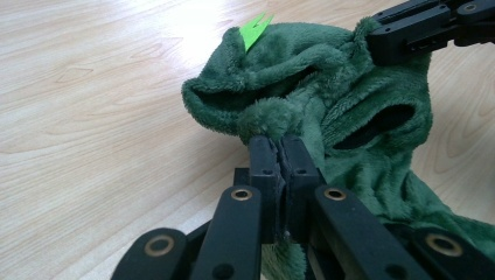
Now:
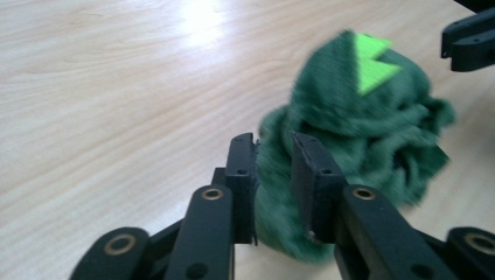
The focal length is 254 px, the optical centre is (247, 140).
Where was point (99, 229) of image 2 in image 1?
out of view
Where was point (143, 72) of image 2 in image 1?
[141, 143]
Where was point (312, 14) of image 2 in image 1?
hidden
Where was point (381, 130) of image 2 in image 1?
moved
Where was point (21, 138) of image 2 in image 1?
out of view
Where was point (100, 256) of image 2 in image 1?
on the gripper
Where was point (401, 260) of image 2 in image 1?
on the gripper
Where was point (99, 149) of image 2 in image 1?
[90, 258]
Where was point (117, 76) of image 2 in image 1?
[111, 150]
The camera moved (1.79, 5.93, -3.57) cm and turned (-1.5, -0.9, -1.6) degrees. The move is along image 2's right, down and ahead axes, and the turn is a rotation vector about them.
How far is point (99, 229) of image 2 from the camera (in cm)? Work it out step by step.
In image 1: out of view, so can't triangulate
Depth by eye ≈ 16.7 cm
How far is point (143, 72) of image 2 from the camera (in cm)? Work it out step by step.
In image 1: (141, 143)
Lens distortion: small
Corrected for the turn = (141, 143) rotated by (1.5, 0.9, 1.6) degrees = (146, 133)
Disparity in y = 133 − 72 = 61 px
Pixels from centre = 133 − 140 = -7 px
Depth = (focal length × move down − pixels from centre × move ahead) ÷ disparity = (254 × 5.93 − (-7) × (-3.57)) ÷ 61 = (1506.22 − 24.99) ÷ 61 = 1481.23 ÷ 61 = 24.3 cm
